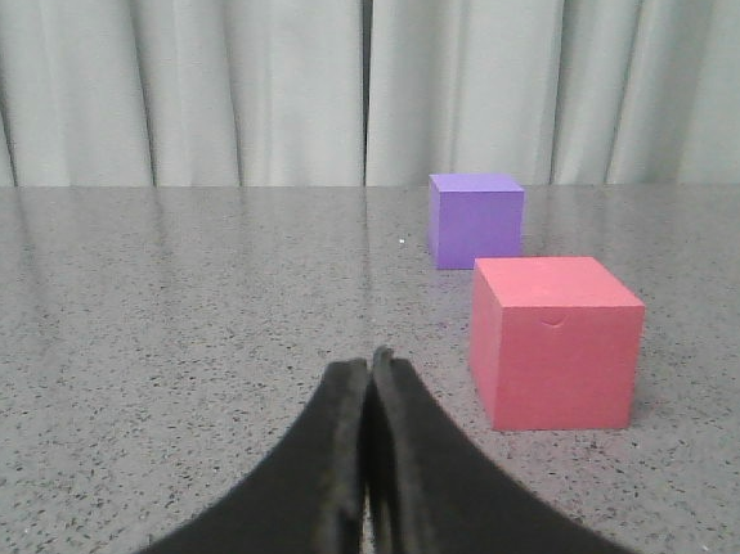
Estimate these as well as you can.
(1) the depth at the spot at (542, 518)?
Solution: around 2.7 in
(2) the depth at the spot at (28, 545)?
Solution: around 8.8 in
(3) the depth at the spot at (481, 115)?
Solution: around 27.2 in
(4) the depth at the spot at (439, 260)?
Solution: around 18.4 in
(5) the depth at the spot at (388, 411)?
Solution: around 3.9 in
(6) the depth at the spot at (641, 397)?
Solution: around 12.2 in
